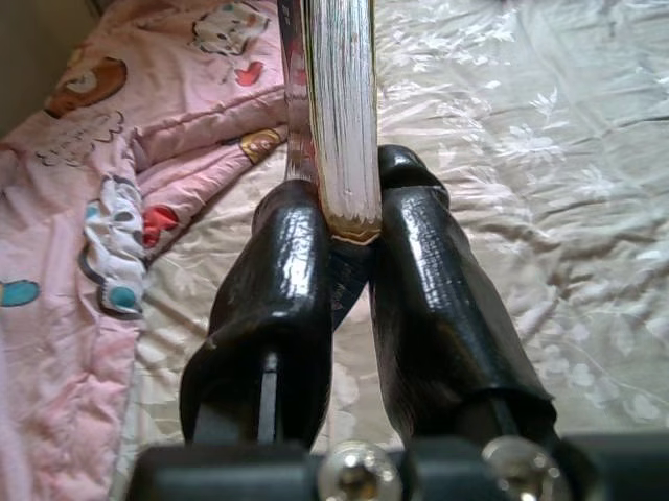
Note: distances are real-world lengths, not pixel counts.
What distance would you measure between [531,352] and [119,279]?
0.46m

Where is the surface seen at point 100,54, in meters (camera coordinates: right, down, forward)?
(-0.513, -0.430, 0.934)

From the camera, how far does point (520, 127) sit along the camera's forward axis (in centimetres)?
61.8

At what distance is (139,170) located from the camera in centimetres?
63.2

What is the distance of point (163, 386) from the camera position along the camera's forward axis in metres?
0.44

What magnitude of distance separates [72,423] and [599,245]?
1.906 ft

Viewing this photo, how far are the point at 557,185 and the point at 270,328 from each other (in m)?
0.56

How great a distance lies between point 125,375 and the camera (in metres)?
0.44

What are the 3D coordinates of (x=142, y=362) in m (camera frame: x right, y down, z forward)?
(-0.206, 0.128, 0.460)

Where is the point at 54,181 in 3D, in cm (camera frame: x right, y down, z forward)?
(-44.7, -10.6, 67.8)

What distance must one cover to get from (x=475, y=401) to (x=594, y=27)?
3.000 ft

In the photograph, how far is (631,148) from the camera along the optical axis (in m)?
0.55

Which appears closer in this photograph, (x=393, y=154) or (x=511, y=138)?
(x=393, y=154)

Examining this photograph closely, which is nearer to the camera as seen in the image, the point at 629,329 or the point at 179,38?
the point at 629,329

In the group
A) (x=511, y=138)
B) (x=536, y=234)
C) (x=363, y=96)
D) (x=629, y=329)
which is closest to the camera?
(x=363, y=96)

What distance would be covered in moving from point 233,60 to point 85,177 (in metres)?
0.38

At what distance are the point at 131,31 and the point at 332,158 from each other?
1.15m

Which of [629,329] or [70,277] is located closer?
[629,329]

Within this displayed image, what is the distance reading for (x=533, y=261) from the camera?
1.538 ft

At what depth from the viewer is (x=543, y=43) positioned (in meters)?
0.74

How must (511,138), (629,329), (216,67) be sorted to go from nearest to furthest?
(629,329) → (511,138) → (216,67)

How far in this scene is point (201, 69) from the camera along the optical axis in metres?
0.84

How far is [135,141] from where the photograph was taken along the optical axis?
0.64m
